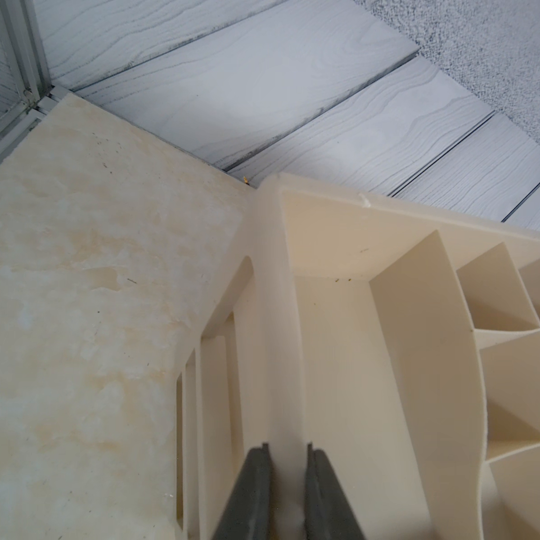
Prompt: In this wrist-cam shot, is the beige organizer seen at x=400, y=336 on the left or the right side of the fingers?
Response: My answer: right.

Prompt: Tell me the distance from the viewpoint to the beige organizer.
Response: 178 mm or so.

